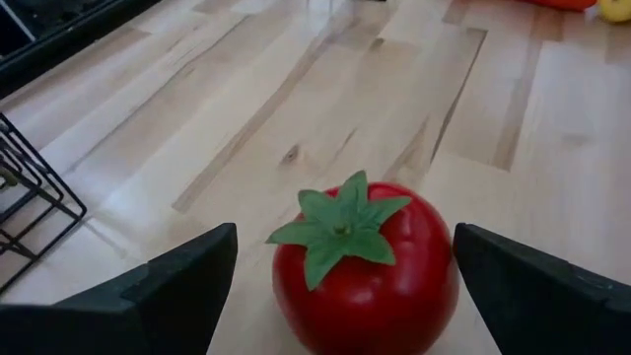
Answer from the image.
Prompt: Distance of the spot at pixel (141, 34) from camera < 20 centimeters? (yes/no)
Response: No

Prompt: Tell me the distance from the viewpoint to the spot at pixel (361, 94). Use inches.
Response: Its depth is about 9.6 inches.

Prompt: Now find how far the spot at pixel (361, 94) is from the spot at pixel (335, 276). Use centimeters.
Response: Just about 17.6 centimeters.

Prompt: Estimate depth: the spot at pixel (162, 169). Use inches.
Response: Approximately 8.5 inches.

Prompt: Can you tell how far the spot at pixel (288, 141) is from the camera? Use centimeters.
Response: Its depth is about 22.0 centimeters.

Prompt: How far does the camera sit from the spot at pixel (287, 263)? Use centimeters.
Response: Its depth is about 10.7 centimeters.

